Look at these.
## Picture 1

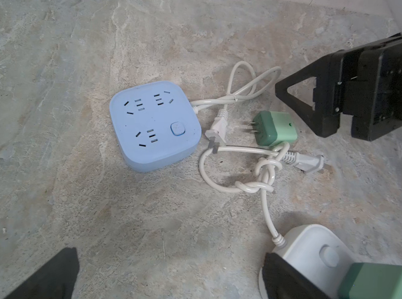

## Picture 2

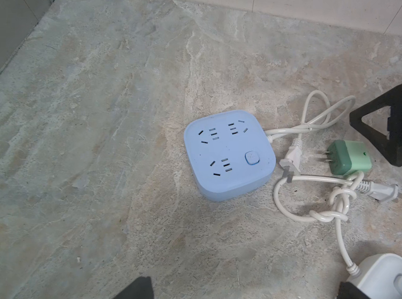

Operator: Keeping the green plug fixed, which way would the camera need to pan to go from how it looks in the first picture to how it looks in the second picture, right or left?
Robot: left
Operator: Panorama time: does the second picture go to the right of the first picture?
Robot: no
